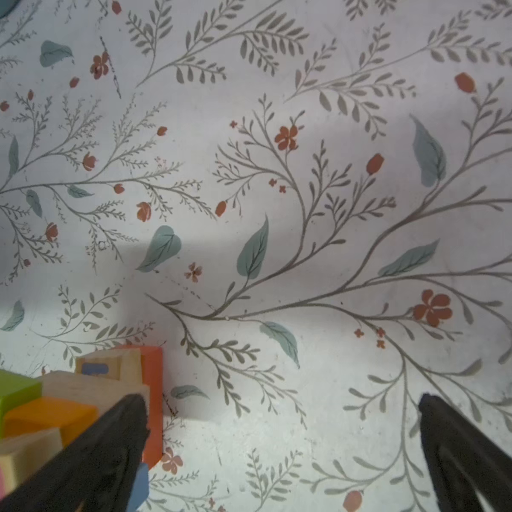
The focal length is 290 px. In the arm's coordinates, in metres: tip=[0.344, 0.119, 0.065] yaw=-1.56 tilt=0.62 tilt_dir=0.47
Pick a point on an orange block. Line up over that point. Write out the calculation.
Orange block: pixel (45, 413)
Going straight down, the gripper lands at: (312, 363)
Error right in the picture ≈ -0.083 m
Error up in the picture ≈ -0.003 m
Picture right, in the arm's axes = (cos(yaw), sin(yaw)) = (cos(-1.56), sin(-1.56)) = (0.011, -1.000)
Picture up, in the arm's axes = (-sin(yaw), cos(yaw)) = (1.000, 0.011)
Move = error right × picture right + error up × picture up = -0.083 × (0.011, -1.000) + (-0.003) × (1.000, 0.011) = (-0.004, 0.083) m
Target = tip + move = (0.344, 0.119) + (-0.004, 0.083) = (0.340, 0.202) m
Distance to move = √((-0.004)² + 0.083²) = 0.083 m
Lined up to begin with (within 0.02 m)? 0.083 ≥ 0.02, so no
